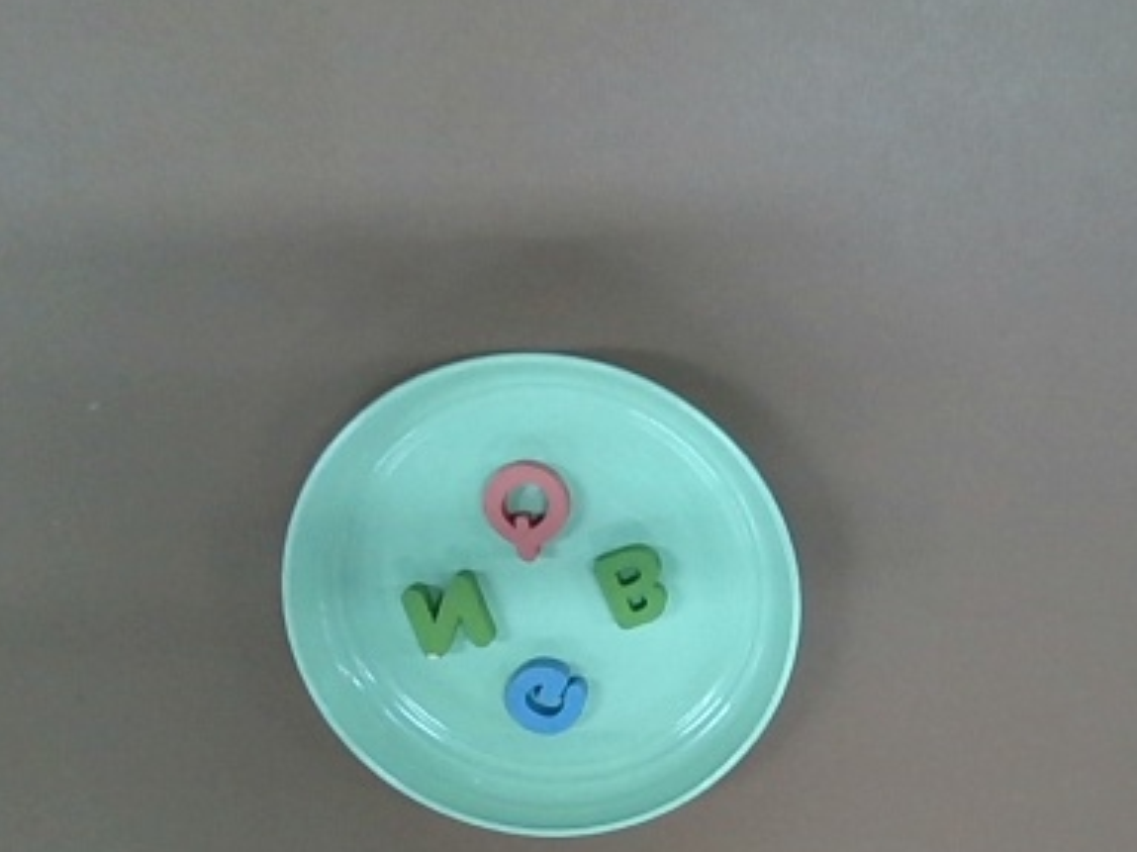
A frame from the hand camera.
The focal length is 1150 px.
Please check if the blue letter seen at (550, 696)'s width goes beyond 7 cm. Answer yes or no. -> no
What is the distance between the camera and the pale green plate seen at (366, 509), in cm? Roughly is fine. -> 44 cm
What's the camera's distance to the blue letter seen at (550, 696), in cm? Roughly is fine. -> 47 cm
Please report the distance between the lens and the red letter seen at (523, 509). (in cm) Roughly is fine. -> 45 cm
